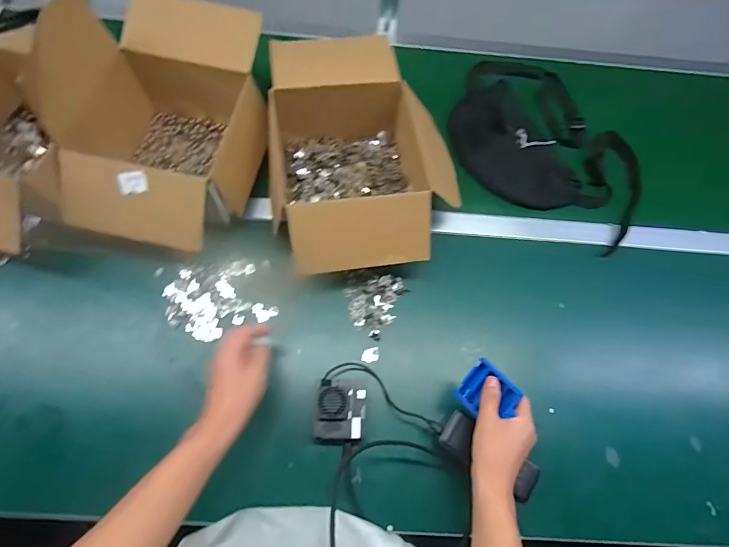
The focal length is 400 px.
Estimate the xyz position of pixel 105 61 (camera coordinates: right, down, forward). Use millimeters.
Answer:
(-373, -304, 579)

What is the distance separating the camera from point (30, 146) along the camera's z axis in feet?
2.253

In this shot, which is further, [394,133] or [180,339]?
[394,133]

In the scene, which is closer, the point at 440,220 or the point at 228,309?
the point at 228,309

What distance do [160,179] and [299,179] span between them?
0.222 metres

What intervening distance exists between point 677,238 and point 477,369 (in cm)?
56.8

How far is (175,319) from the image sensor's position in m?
0.605

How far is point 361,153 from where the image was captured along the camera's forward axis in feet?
2.413

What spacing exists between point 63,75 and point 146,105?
0.198m

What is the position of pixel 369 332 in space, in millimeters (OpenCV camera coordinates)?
(8, 90, 621)

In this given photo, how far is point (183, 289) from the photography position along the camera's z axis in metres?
0.622

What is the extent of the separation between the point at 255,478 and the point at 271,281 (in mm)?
280

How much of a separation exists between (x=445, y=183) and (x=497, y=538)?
463 mm

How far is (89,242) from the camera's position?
2.088ft

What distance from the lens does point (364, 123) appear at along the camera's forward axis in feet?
2.368

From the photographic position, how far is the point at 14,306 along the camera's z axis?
23.89 inches

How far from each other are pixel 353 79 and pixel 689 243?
2.293ft

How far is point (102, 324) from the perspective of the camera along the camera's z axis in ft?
1.999

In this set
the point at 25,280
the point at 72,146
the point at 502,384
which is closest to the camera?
the point at 502,384

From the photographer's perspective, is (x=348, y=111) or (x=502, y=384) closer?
(x=502, y=384)

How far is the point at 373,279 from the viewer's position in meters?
0.641

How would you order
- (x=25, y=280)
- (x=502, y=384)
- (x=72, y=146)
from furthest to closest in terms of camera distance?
1. (x=25, y=280)
2. (x=72, y=146)
3. (x=502, y=384)

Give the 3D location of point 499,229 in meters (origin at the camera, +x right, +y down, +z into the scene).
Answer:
(0.243, -0.078, 0.723)
